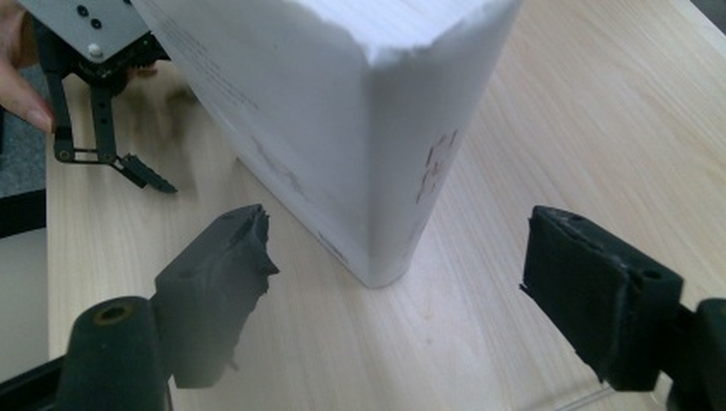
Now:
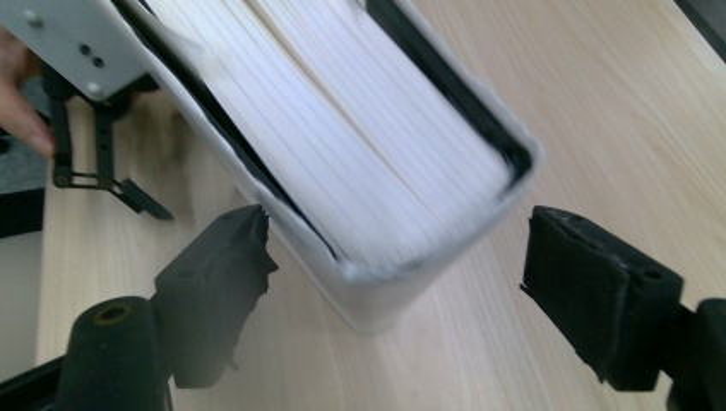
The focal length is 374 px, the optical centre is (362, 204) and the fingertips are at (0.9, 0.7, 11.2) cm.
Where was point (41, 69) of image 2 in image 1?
[39, 35]
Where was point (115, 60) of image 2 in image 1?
[113, 22]
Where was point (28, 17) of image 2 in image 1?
out of view
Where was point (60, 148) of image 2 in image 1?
[60, 121]
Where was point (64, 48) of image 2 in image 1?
[62, 10]
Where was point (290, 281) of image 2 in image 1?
[298, 244]
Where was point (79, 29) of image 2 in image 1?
out of view
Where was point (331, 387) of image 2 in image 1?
[346, 341]
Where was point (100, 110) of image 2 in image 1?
[97, 85]
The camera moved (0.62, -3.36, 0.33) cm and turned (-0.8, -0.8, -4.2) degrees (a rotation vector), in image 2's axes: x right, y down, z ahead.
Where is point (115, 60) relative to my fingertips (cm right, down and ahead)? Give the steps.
In image 1: (113, 22)
Lens distortion: small
Without the rotation = (113, 22) rotated by (0.8, 0.8, 4.2) degrees = (133, 0)
Shift in y = 0 − 60 = -60 px
Pixels from centre = 0 − 204 = -204 px
Depth = (focal length × move down − pixels from centre × move ahead) ÷ shift = (374 × (-3.36) − (-204) × 0.33) ÷ (-60) = (-1256.64 − (-67.32)) ÷ (-60) = -1189.32 ÷ (-60) = 19.8 cm
Right of the camera = (x − centre x) × depth ÷ focal length = (115 − 362) × 19.8 ÷ 374 = -13.1 cm
Down from the camera = (y − centre y) × depth ÷ focal length = (60 − 204) × 19.8 ÷ 374 = -7.6 cm
Offset = (right, down, depth) − fingertips = (-13.1, -7.6, 19.8) − (0.9, 0.7, 11.2) = (-14.0, -8.3, 8.6) cm
Between the fingers? no
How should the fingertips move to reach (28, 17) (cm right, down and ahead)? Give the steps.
In image 1: out of view, so can't triangulate
Depth ≈ 17.1 cm
Right of the camera = (x − centre x) × depth ÷ focal length = (28 − 362) × 17.1 ÷ 374 = -15.3 cm
Down from the camera = (y − centre y) × depth ÷ focal length = (17 − 204) × 17.1 ÷ 374 = -8.6 cm
Offset = (right, down, depth) − fingertips = (-15.3, -8.6, 17.1) − (0.9, 0.7, 11.2) = (-16.2, -9.3, 5.9) cm
Between the fingers? no
